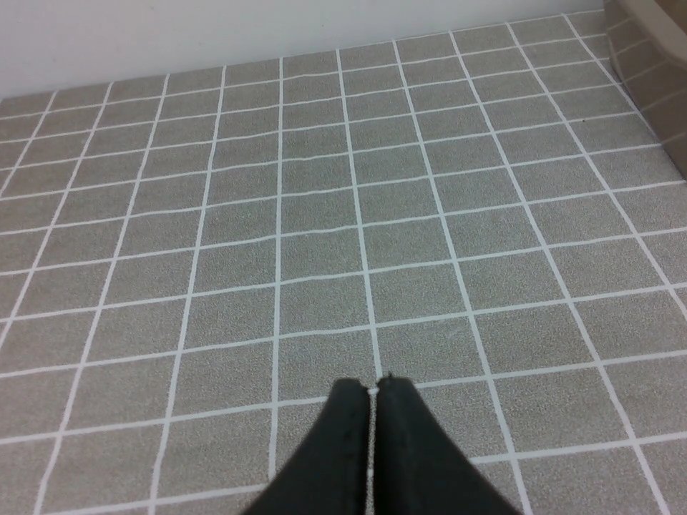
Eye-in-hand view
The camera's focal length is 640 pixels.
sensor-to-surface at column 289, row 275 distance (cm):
35.0
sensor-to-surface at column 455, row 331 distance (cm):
30.5
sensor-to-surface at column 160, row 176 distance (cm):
44.0
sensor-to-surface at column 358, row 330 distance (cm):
31.3
